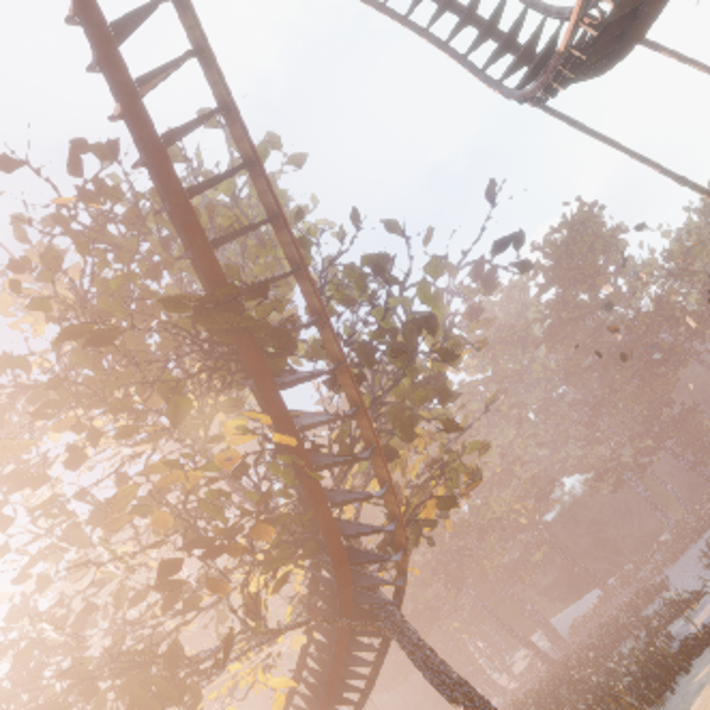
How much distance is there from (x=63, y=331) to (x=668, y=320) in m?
57.0

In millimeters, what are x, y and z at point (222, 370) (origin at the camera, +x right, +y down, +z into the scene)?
(-2414, 287, 12211)

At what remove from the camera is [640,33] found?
12.6m

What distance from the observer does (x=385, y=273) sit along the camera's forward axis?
13101 millimetres

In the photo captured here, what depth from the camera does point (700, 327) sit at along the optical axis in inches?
2380

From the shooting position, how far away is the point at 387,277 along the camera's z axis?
43.0 feet

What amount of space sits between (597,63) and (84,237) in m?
11.9

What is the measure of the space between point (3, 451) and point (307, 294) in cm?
600

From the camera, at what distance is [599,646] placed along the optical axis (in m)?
44.6

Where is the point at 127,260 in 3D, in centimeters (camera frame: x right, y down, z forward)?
(-581, -237, 1724)

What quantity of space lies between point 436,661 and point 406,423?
17.0 ft

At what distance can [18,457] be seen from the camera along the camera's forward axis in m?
15.8

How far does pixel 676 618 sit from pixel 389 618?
82.5 feet

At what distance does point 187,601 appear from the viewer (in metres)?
13.4

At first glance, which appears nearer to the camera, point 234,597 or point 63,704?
point 63,704

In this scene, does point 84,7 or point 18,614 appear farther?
point 18,614

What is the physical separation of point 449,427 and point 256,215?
7.42 meters

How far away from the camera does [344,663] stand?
1794 cm

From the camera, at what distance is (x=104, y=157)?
15330mm

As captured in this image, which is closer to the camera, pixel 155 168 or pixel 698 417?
pixel 155 168

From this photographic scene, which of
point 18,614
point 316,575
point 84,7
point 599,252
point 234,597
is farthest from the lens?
point 599,252

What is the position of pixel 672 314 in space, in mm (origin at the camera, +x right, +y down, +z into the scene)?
(27681, -3473, 61547)

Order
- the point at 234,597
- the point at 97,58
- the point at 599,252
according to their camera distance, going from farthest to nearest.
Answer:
the point at 599,252, the point at 234,597, the point at 97,58
